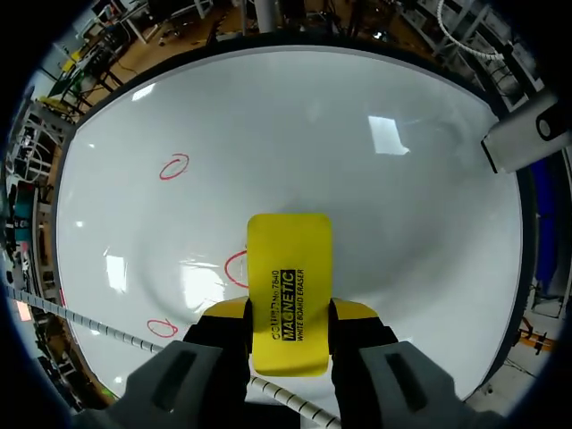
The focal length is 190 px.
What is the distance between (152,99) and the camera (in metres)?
0.15

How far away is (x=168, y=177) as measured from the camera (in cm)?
14.2

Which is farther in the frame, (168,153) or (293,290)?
(168,153)

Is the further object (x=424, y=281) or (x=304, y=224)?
(x=424, y=281)

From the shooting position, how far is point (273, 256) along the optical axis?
9.4 cm

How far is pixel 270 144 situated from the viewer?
5.54 inches

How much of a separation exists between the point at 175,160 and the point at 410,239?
215 mm

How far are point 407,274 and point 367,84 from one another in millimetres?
184

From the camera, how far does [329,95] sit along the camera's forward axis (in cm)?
14.4

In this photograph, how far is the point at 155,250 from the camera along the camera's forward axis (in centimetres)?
13.6

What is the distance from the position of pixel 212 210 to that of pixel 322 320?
11.0 cm

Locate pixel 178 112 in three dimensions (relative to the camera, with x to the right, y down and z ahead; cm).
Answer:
(-11.7, -11.1, 14.8)

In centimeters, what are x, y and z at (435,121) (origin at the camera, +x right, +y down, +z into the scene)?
(15.8, -10.5, 13.9)

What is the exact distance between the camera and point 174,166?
0.14 m

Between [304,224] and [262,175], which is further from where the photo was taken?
[262,175]

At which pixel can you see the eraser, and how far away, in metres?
(288, 290), 0.091 metres

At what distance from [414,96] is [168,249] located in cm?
29.2

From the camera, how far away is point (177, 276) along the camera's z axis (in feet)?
0.44
